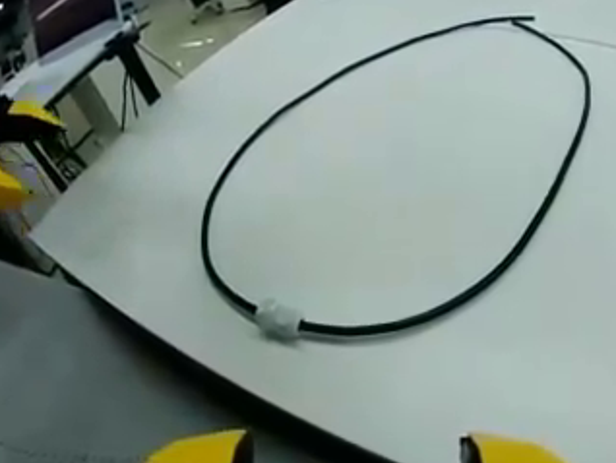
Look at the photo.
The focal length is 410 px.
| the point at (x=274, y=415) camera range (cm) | 24.5 |
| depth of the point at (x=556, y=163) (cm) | 29.4 |
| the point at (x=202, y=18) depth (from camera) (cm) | 420.0 |
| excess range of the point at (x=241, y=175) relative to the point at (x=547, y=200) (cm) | 14.1 |
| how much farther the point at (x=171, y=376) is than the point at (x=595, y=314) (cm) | 9.6 |
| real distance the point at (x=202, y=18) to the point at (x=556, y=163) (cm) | 482.4 |
